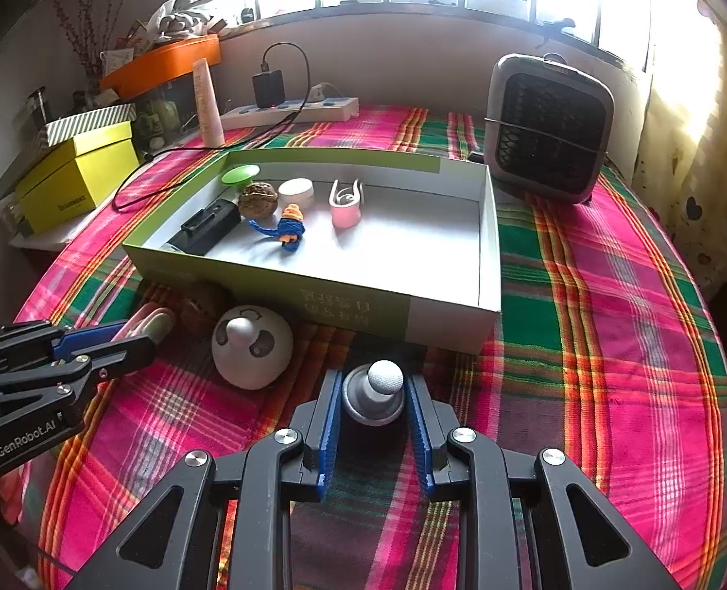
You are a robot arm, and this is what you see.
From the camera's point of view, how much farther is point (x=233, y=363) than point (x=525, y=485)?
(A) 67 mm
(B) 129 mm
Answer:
(A)
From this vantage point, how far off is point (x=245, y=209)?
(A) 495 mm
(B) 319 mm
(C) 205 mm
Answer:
(C)
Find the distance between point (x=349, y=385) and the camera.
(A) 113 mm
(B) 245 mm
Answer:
(A)
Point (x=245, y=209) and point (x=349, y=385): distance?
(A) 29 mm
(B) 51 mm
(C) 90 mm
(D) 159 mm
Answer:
(D)
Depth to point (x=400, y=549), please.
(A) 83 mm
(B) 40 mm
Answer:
(A)
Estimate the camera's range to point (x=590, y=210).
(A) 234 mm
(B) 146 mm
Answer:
(A)
